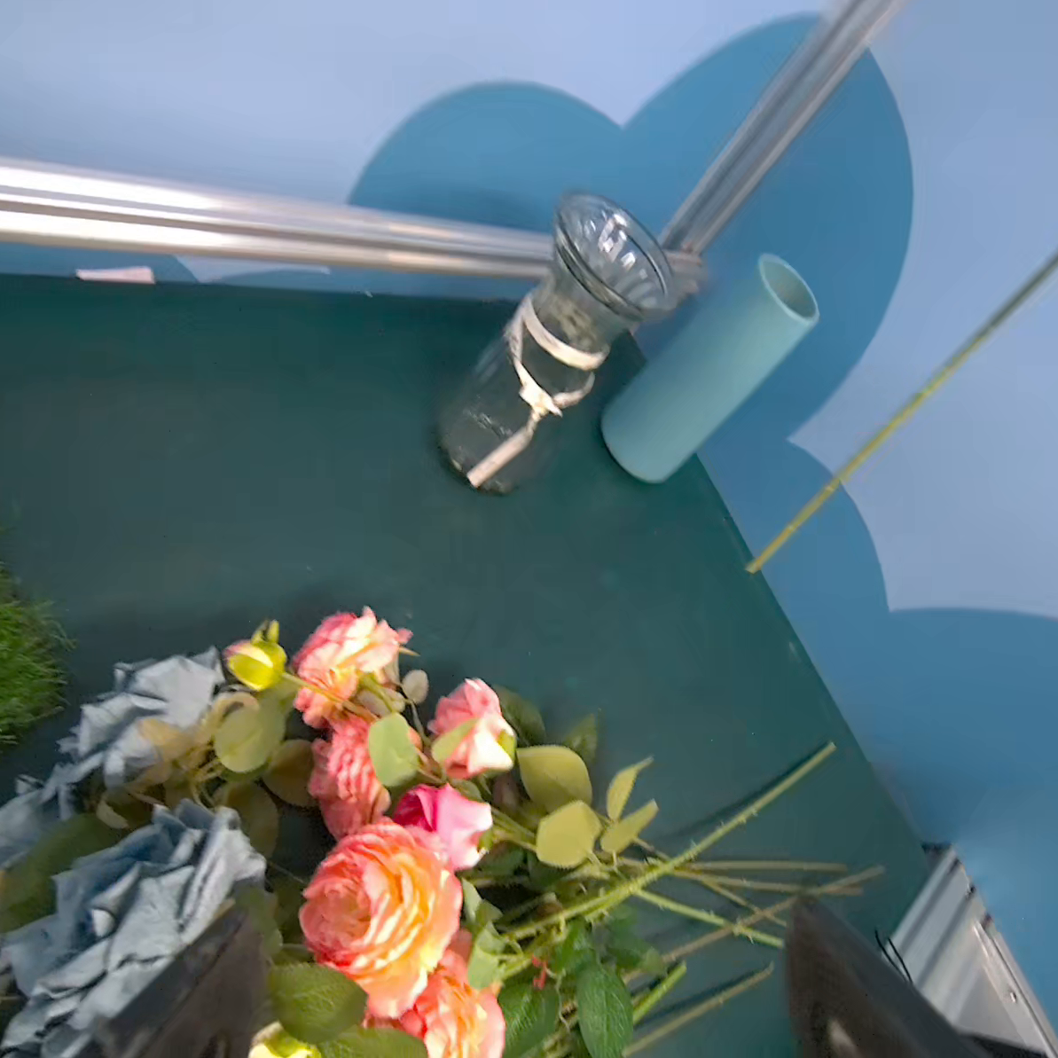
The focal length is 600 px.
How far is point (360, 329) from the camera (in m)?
0.522
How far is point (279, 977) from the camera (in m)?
0.081
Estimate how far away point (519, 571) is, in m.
0.506
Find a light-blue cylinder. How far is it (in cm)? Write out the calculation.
Location: (707, 372)
Edges: (675, 336), (743, 402)
Apparent size = √((743 - 675)² + (402 - 336)²) = 95 px
True size ≈ 8.5 cm
Depth = focal length × true size / apparent size = 600 × 8.5 / 95 = 53.7 cm
